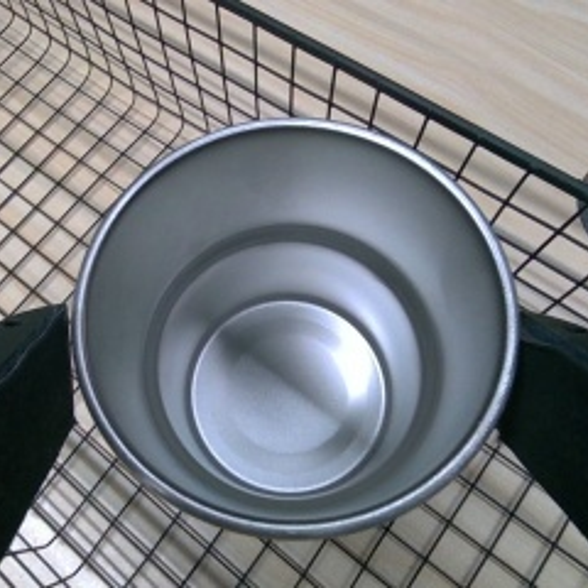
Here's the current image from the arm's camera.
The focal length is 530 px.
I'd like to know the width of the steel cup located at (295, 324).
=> 0.068 m.
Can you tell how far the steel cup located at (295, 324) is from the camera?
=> 0.123 m.
